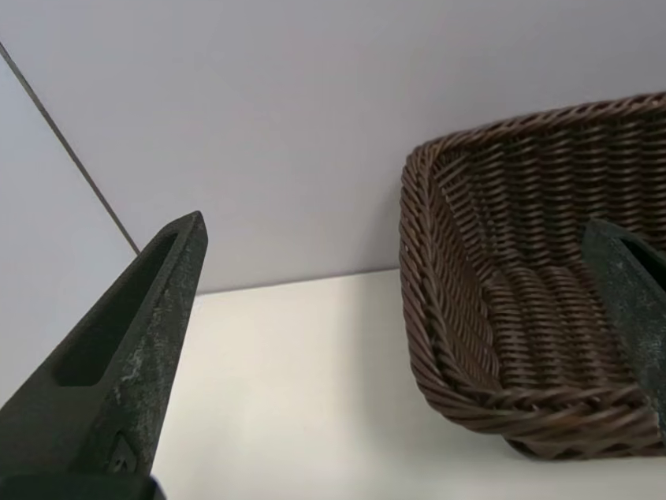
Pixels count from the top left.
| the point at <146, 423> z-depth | 0.08 m |
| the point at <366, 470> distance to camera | 0.28 m |
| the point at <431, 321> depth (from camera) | 0.22 m |
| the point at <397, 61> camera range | 0.30 m |
